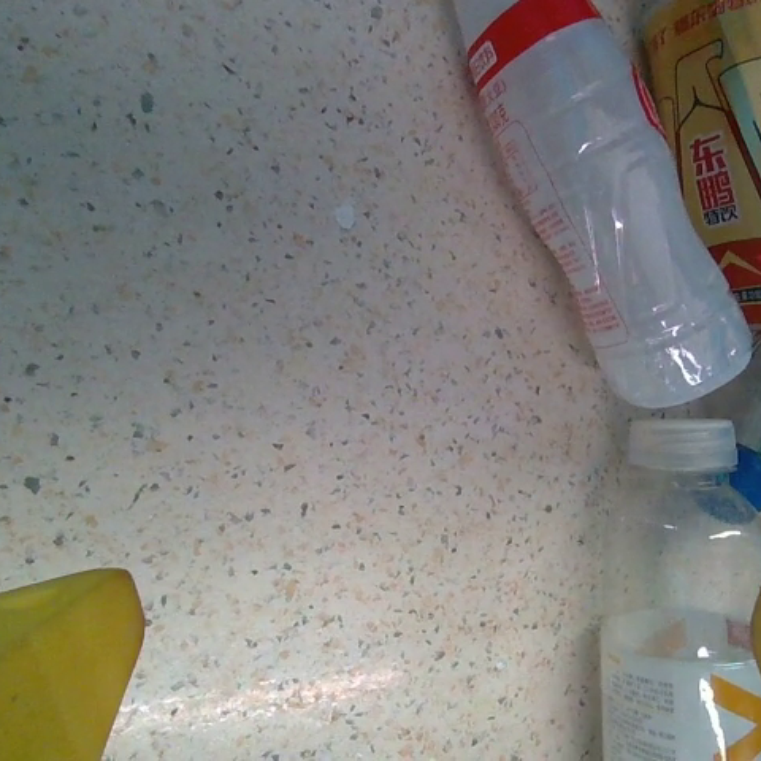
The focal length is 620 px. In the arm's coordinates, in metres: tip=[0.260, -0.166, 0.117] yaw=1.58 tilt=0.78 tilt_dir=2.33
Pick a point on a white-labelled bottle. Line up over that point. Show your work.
White-labelled bottle: at (568, 110)
Where the gripper would land: (235, 504)
Offset right in the image ≈ 0.089 m
Offset up in the image ≈ 0.121 m
Image right, in the arm's axes = (cos(yaw), sin(yaw)) = (cos(1.58), sin(1.58)) = (-0.009, 1.000)
Image up, in the arm's axes = (-sin(yaw), cos(yaw)) = (-1.000, -0.009)
Move = offset right · image right + offset up · image up = 0.089 · (-0.009, 1.000) + 0.121 · (-1.000, -0.009) = (-0.122, 0.088) m
Goal = tip + move = (0.260, -0.166) + (-0.122, 0.088) = (0.138, -0.078) m
Length of the move = √((-0.122)² + 0.088²) = 0.150 m
Lined up before moving (within 0.02 m)? 0.150 ≥ 0.02, so no
